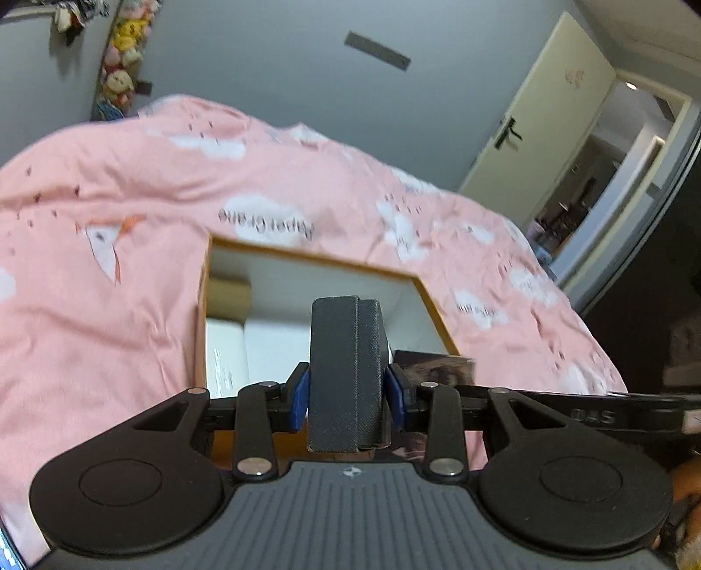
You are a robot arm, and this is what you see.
Could a parallel gripper set to 2 inches close around the dark grey case?
=> yes
Say which is more distant from the camera: the pink cloud-print bed cover or the open door. Answer in a sentence.
=> When the pink cloud-print bed cover and the open door are compared by camera distance, the farther is the open door.
Pick the nearer of the dark grey case and the white box. Answer in a sentence.
=> Between the white box and the dark grey case, the nearer to the camera turns out to be the dark grey case.
